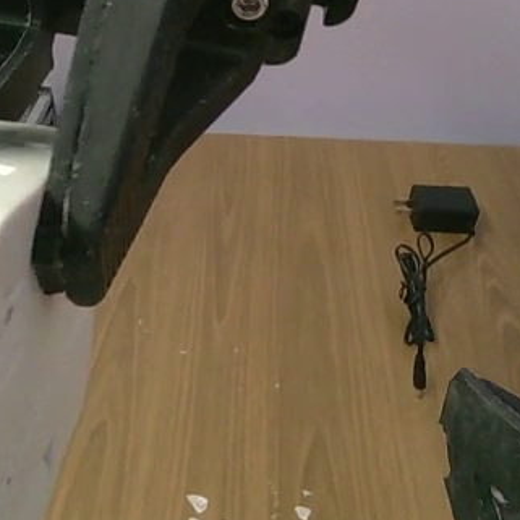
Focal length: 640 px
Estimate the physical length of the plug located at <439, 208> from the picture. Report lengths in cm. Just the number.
6.7
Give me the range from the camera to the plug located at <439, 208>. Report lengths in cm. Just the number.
51.5
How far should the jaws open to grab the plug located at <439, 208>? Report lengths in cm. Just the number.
3.9
